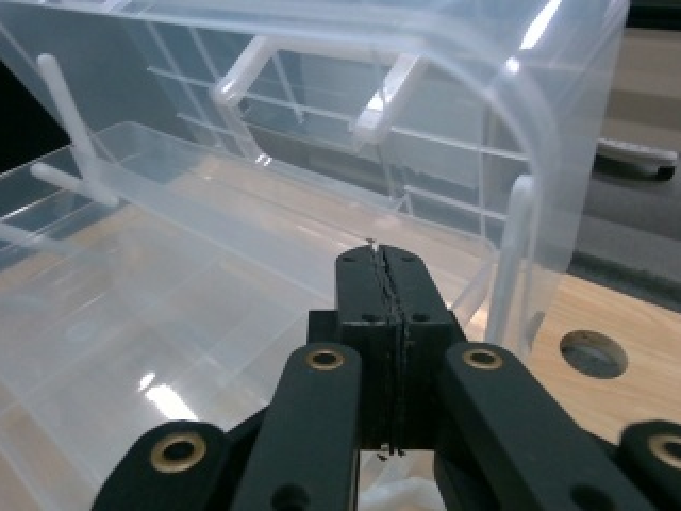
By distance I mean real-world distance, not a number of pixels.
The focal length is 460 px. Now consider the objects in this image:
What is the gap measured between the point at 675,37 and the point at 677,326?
998 millimetres

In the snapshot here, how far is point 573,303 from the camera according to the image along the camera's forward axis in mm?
419

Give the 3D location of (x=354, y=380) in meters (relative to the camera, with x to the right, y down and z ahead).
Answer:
(0.002, 0.019, 0.069)

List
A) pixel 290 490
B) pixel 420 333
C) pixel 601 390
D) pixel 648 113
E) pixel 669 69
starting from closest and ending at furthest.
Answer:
pixel 290 490 → pixel 420 333 → pixel 601 390 → pixel 669 69 → pixel 648 113

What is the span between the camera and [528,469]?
2.08 inches

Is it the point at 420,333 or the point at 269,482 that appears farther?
the point at 420,333

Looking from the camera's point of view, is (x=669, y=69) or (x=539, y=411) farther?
(x=669, y=69)

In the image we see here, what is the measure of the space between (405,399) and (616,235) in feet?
5.231

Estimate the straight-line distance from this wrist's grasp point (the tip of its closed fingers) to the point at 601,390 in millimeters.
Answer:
315

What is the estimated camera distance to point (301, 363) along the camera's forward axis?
0.242 feet

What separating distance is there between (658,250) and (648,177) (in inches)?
17.02

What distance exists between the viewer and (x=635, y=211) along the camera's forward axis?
151.5 cm

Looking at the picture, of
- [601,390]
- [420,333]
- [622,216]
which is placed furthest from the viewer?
[622,216]

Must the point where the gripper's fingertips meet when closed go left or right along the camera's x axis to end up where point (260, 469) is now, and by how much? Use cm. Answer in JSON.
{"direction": "left", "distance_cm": 1.7}

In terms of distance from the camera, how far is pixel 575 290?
43.2cm

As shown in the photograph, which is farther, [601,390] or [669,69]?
[669,69]

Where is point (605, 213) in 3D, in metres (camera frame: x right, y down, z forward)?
(0.870, -0.136, 1.522)

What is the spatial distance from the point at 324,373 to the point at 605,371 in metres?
0.365

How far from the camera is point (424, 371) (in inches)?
3.34

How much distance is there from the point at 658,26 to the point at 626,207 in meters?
0.874

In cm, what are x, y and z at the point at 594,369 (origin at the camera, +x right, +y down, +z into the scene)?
(20.0, 9.0, 36.4)

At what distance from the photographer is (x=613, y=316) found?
1.326 feet

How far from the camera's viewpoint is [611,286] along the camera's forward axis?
4.173 feet

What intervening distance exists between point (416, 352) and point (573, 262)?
1.439m

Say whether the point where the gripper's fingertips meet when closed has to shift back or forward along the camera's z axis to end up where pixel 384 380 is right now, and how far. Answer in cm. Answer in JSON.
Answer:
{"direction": "back", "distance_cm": 2.7}

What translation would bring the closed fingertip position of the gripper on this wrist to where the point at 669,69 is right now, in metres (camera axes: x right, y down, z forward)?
(0.772, -0.448, 0.985)

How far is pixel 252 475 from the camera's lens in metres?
0.052
